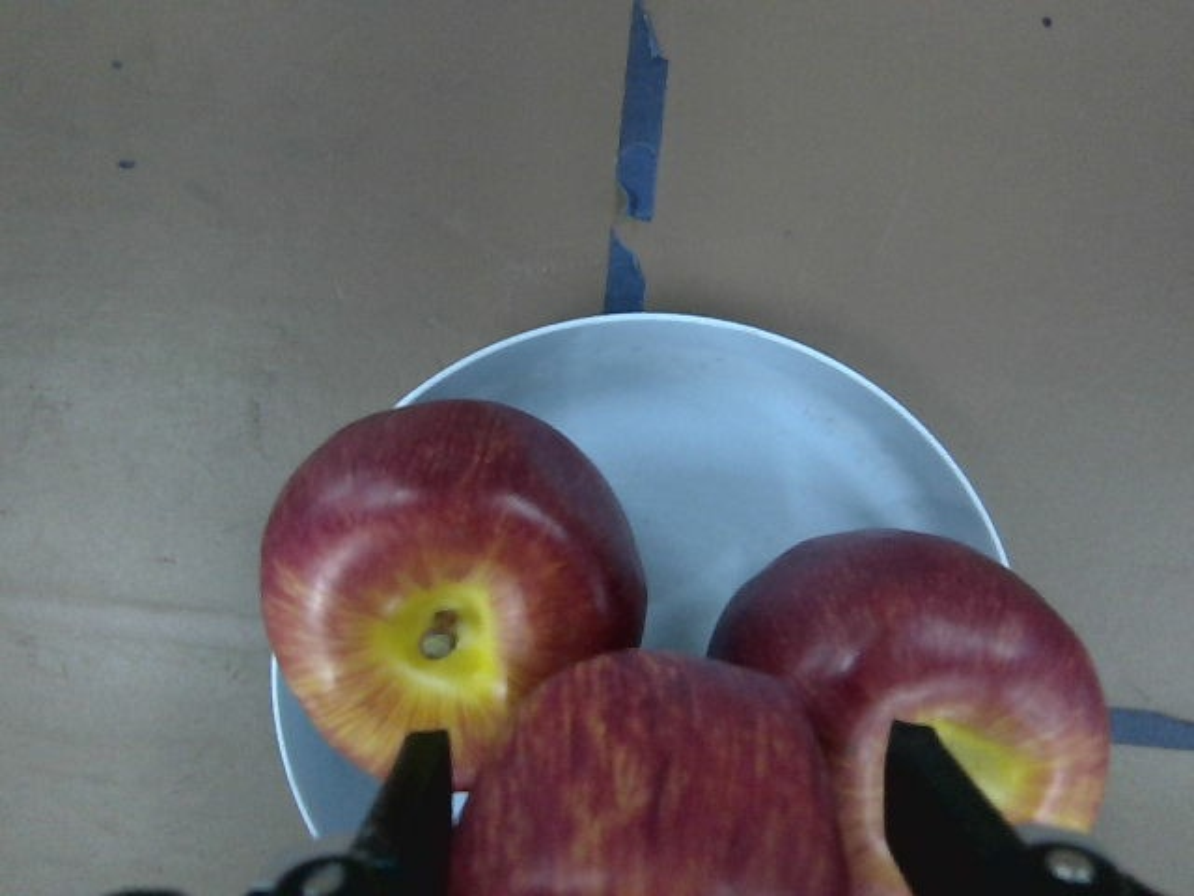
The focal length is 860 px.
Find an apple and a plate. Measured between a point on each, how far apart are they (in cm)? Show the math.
Apple: pixel (642, 775), depth ≈ 11.7 cm
Plate: pixel (747, 420), depth ≈ 21.2 cm
Offset across the image ≈ 5.8 cm
Depth offset = 21.2 - 11.7 = 9.5 cm
Straight-line distance = √(offset across the image² + depth offset²) = √(5.8² + 9.5²) = 11.1 cm
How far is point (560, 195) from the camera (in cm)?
21.3
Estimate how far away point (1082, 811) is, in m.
0.158
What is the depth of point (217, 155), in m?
0.215
